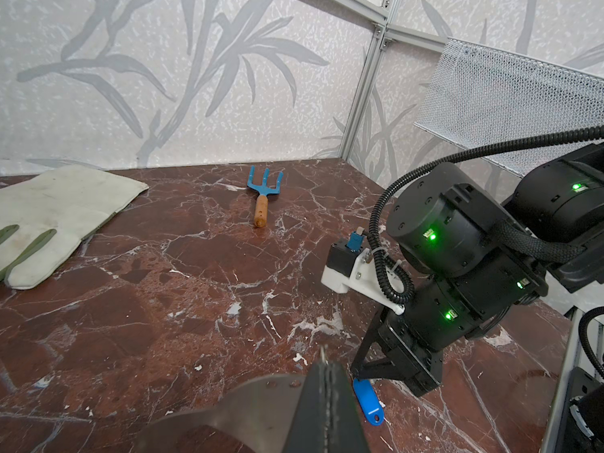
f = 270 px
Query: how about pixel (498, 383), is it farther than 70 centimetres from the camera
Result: no
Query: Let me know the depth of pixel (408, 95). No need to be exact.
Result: 76 centimetres
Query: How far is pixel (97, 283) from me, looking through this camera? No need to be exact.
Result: 35 centimetres
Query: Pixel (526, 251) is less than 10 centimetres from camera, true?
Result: no
